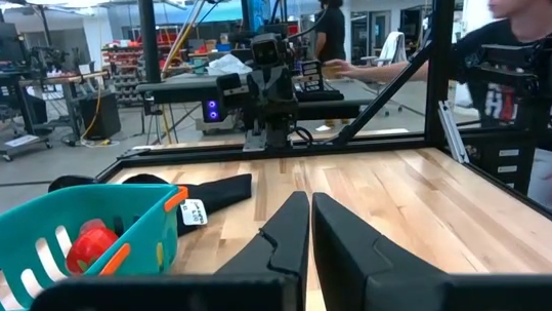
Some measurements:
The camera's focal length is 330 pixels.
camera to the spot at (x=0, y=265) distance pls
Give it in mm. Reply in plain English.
The depth is 327 millimeters.
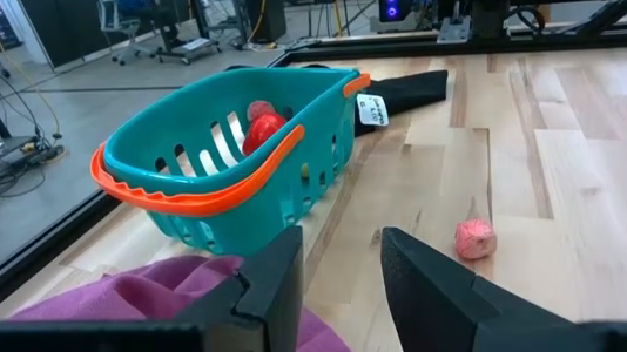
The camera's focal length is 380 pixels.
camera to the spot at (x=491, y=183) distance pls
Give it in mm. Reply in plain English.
The depth is 343 millimeters.
